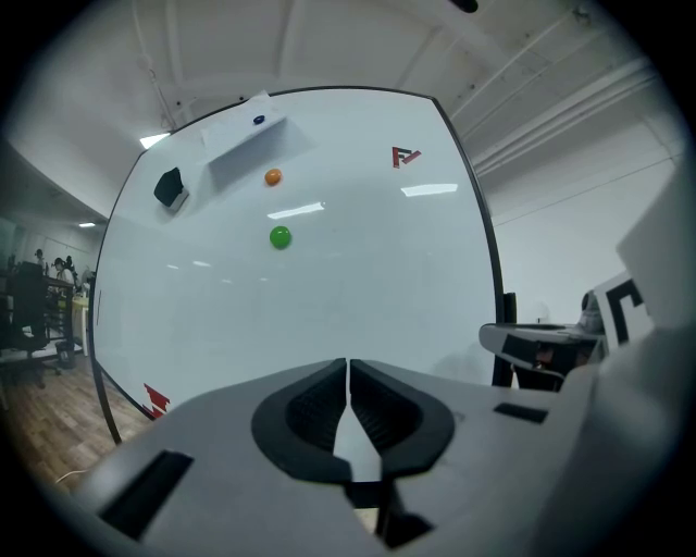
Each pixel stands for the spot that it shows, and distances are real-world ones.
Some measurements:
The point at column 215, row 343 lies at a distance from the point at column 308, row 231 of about 22.4 cm.
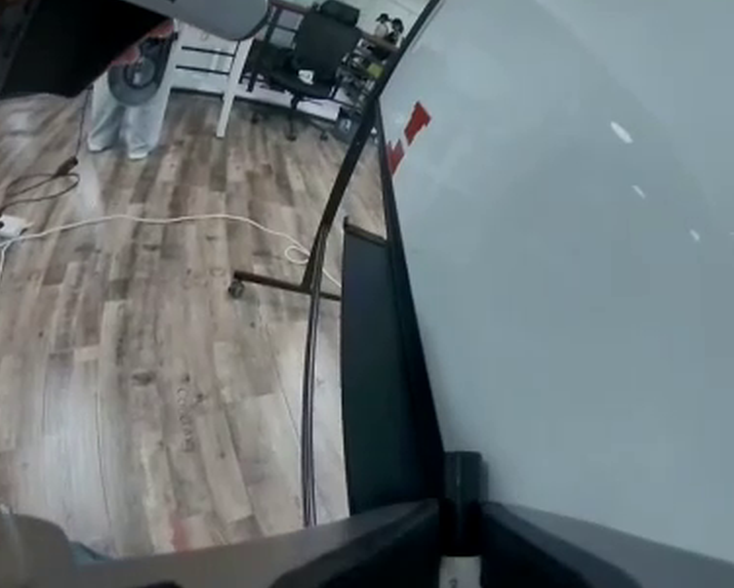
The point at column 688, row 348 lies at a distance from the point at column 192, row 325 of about 134.2 cm.
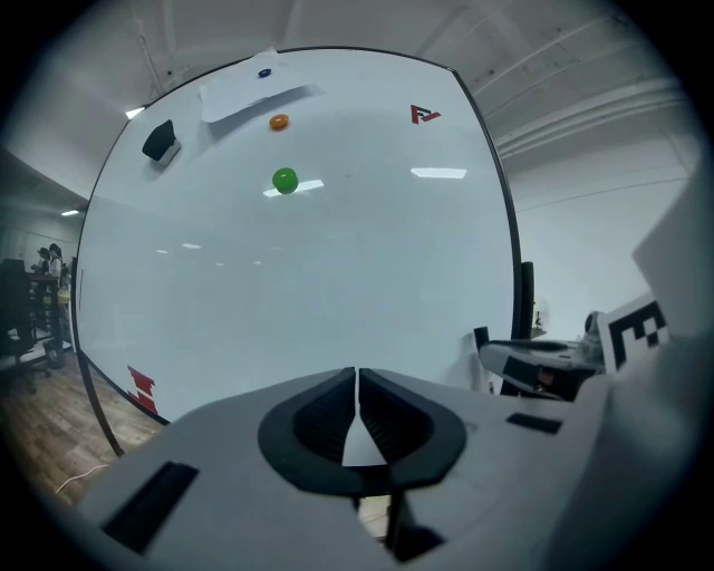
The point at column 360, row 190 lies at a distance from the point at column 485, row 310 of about 23.2 cm.
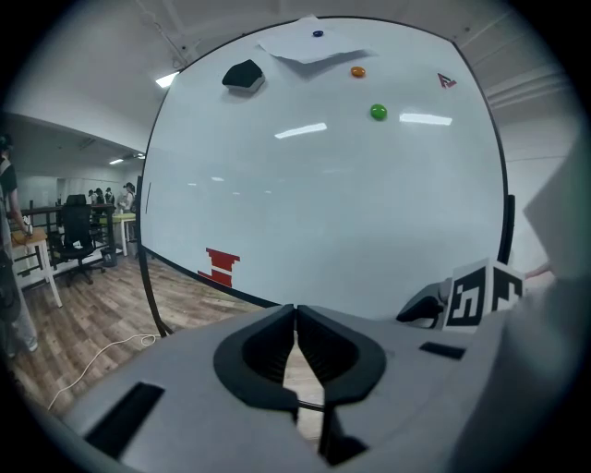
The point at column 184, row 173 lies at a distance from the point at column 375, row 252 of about 51.0 cm.
